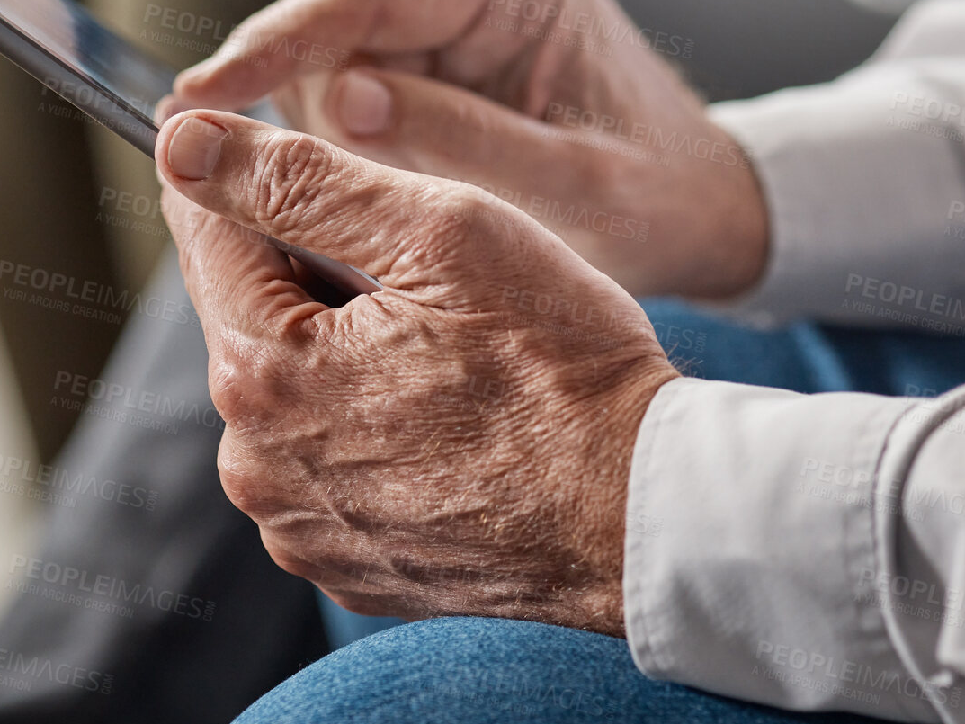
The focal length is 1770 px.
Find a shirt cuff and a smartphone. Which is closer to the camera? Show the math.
Shirt cuff: pixel (763, 549), depth ≈ 38.3 cm
Smartphone: pixel (65, 49), depth ≈ 42.8 cm
Depths: 38.3 < 42.8
Closer: shirt cuff
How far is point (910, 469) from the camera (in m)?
0.383
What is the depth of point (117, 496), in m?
0.577
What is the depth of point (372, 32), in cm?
52.7
